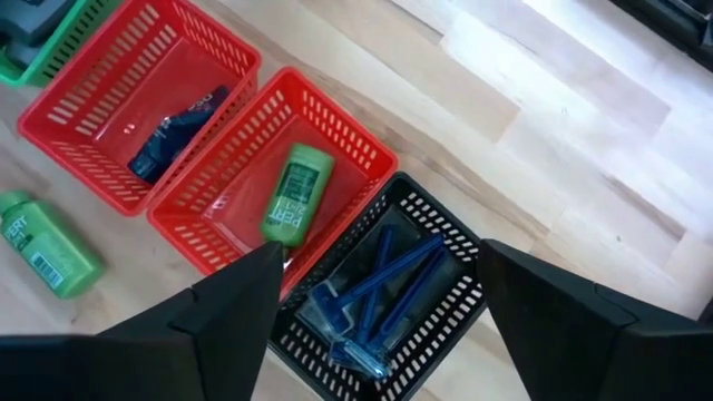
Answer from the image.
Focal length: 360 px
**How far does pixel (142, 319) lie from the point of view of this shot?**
6 cm.

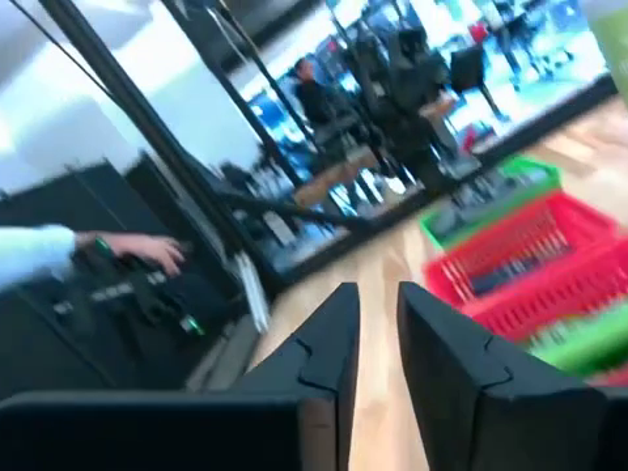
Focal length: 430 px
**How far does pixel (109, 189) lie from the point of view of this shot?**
347 cm.

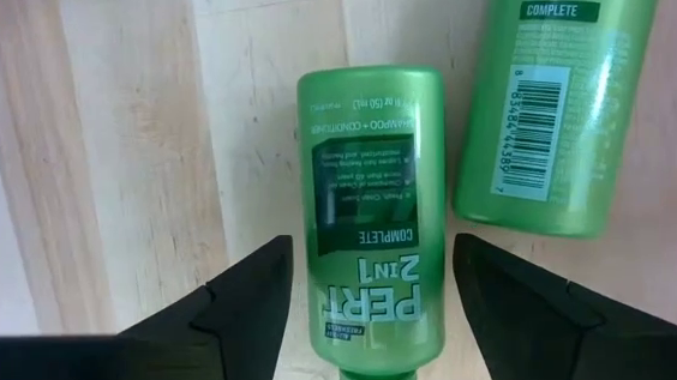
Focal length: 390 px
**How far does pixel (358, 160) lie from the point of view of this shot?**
9 cm.

